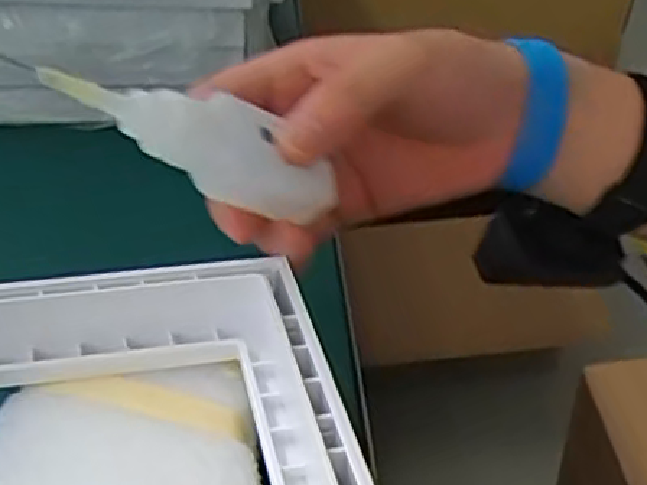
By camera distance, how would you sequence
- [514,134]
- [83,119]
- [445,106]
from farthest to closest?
[83,119] → [514,134] → [445,106]

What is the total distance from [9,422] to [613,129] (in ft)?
0.88

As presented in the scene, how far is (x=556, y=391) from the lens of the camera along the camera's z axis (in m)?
1.43

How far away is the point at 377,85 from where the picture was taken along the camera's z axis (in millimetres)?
299

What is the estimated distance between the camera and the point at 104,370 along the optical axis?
0.28 m

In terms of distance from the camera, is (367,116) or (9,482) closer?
(9,482)

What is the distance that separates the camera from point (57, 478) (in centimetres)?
24.7

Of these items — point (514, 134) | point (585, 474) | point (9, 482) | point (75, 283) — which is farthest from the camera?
point (585, 474)

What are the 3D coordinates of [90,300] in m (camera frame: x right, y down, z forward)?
(-0.075, 0.019, 0.279)

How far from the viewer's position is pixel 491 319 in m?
1.15

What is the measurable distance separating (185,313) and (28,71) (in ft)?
0.86

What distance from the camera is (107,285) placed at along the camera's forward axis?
0.926 feet

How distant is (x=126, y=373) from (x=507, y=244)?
19.3 centimetres

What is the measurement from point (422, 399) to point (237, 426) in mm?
1148

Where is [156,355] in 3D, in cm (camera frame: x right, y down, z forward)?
(-5.4, 3.7, 28.3)

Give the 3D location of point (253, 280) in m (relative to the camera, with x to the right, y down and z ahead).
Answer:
(-0.023, 0.013, 0.290)

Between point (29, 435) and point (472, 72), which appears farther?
point (472, 72)

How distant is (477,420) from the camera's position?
1.42 metres

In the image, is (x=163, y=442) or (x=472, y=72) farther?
(x=472, y=72)

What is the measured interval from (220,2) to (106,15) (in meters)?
0.06

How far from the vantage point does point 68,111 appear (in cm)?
51.9

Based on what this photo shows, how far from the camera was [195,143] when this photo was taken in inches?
10.73

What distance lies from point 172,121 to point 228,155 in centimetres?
2.3
